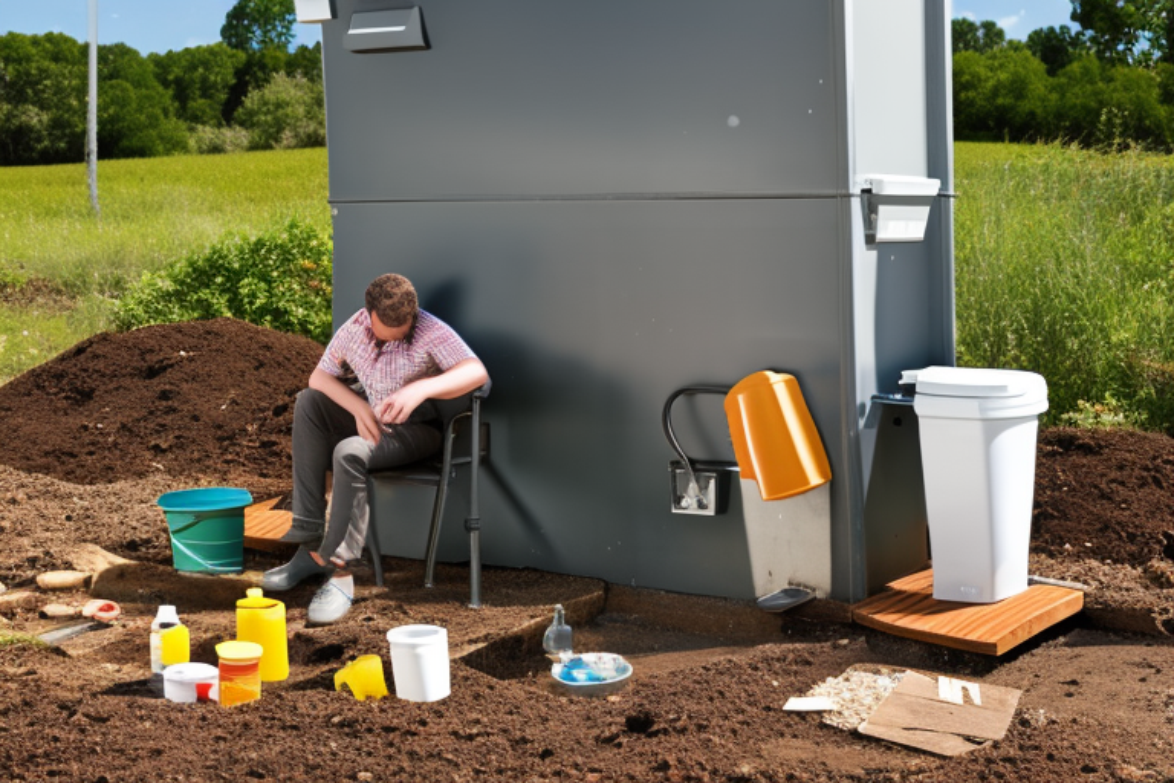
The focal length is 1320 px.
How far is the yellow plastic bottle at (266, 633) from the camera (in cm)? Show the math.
Opposite edges: (258, 587), (264, 682)
True size ≈ 30.6 cm
Apparent size = √((264 − 258)² + (682 − 587)²) = 95 px
Depth = focal length × true size / apparent size = 1320 × 30.6 / 95 = 425.2 cm
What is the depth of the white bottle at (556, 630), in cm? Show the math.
Opposite edges: (557, 604), (557, 660)
True size ≈ 19.5 cm
Apparent size = 660 − 604 = 56 px
Depth = focal length × true size / apparent size = 1320 × 19.5 / 56 = 459.6 cm
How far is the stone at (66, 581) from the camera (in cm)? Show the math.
Opposite edges: (35, 581), (90, 578)
True size ≈ 23.4 cm
Apparent size = √((90 − 35)² + (581 − 578)²) = 55 px
Depth = focal length × true size / apparent size = 1320 × 23.4 / 55 = 561.6 cm
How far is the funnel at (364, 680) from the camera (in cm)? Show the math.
Opposite edges: (333, 679), (385, 679)
True size ≈ 15.7 cm
Apparent size = 385 − 333 = 52 px
Depth = focal length × true size / apparent size = 1320 × 15.7 / 52 = 398.5 cm
